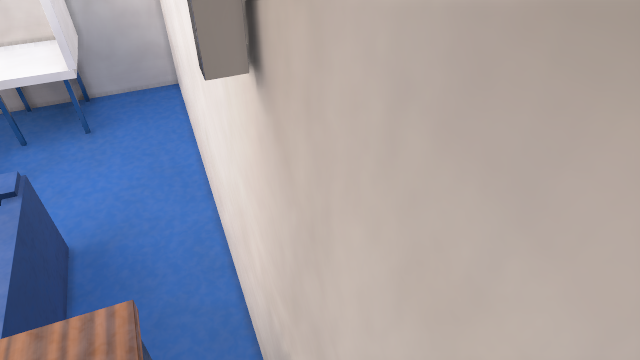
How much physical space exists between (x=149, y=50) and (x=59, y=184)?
1244 millimetres

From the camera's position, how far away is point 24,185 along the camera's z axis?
1898 millimetres

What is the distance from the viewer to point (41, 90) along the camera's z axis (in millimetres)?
3202

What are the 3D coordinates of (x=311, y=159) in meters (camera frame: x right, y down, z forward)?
(-0.009, -0.021, 0.438)

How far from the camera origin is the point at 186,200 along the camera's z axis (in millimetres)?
2572

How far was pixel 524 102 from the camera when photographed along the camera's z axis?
0.159 m

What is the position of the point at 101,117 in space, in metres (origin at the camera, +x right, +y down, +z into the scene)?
(-1.607, -0.460, 3.187)

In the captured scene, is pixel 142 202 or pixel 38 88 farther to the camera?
pixel 38 88

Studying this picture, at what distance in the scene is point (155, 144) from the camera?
9.719 ft

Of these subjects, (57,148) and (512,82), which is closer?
(512,82)

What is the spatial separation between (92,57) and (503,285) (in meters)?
3.597

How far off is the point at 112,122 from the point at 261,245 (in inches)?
103.00

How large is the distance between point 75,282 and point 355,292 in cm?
216.9

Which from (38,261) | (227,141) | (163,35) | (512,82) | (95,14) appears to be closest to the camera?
(512,82)

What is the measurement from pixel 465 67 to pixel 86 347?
110.1 cm

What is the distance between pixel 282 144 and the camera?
544 mm

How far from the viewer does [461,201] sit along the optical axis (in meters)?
0.211

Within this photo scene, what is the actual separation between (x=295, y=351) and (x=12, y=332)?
1.153 metres

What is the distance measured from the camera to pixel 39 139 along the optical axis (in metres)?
2.980

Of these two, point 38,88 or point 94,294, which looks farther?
point 38,88

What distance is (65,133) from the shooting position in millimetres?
3036

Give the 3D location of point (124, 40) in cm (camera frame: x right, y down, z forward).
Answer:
(-144.1, -102.8, 319.6)

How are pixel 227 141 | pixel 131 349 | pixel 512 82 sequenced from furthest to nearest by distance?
pixel 227 141 > pixel 131 349 > pixel 512 82
